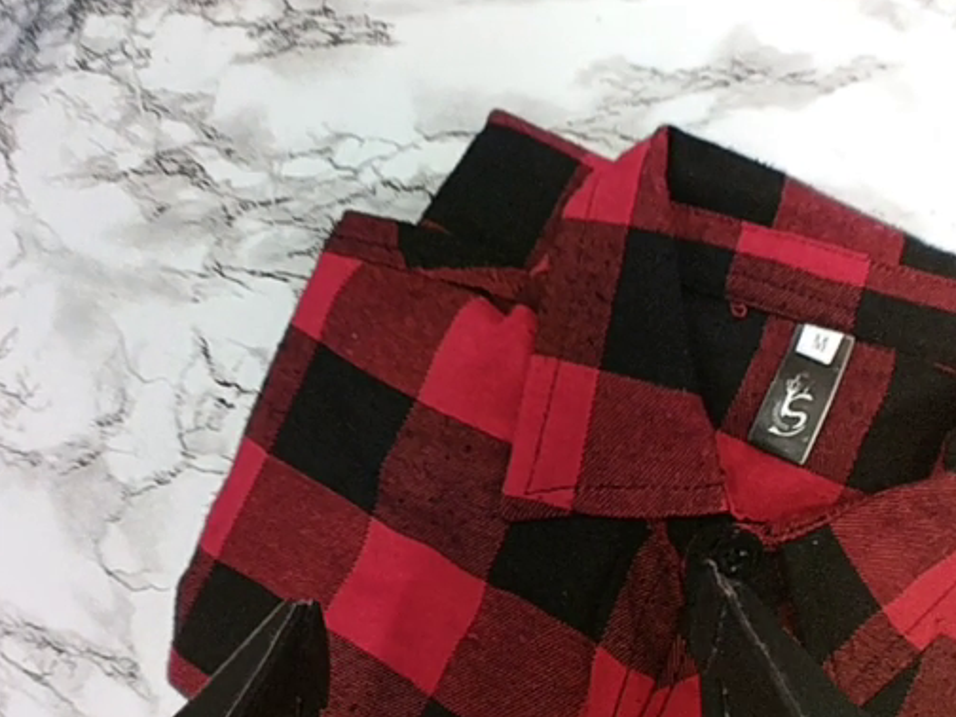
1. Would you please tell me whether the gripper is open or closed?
It is open.
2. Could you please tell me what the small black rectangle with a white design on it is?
A clothing label
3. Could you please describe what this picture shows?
A red and black checkered shirt with a collar lies folded on a white and grey marble-patterned surface, with two dark gripper fingers visible at the bottom edge.
4. Tell me the gap between the fingertips and the plaid shirt at pixel (469, 501). Roughly is fine.
7 centimeters.
